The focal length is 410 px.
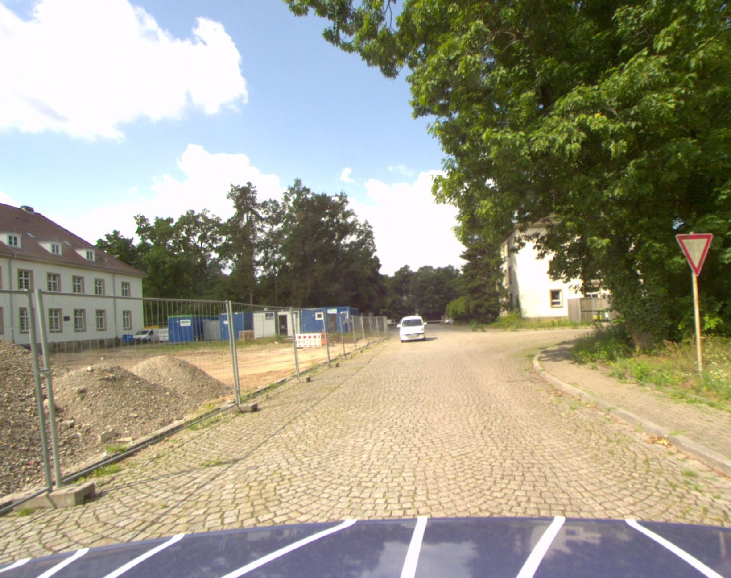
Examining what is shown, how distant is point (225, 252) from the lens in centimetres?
7566

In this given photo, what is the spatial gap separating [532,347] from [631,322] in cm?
1025

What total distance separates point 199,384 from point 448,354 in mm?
10196

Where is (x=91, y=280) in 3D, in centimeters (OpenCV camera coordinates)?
(-3092, -76, 5236)

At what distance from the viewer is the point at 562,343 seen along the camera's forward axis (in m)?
19.2

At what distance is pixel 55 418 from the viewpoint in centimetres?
725

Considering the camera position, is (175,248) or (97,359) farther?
(175,248)

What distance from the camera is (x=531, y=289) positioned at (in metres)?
45.8

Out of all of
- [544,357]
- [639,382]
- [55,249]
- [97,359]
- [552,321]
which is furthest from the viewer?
[55,249]

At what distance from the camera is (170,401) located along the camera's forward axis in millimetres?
9415

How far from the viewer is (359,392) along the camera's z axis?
9387 mm

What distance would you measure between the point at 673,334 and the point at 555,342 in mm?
12804

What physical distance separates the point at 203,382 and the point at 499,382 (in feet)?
27.4

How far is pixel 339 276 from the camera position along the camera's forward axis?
68248 mm

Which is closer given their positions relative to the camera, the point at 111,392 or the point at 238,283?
the point at 111,392

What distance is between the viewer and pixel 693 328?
847 centimetres

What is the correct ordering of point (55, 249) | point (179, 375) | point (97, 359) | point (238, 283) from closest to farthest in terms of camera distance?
point (179, 375)
point (97, 359)
point (55, 249)
point (238, 283)

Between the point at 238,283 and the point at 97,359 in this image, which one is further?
the point at 238,283

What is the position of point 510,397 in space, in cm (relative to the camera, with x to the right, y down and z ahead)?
(298, 220, 777)

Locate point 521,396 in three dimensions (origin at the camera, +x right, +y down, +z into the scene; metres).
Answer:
(3.24, 2.20, 7.82)

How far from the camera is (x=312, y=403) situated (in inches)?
336

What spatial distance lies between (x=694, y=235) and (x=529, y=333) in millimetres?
25154

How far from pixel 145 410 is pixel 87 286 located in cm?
5151
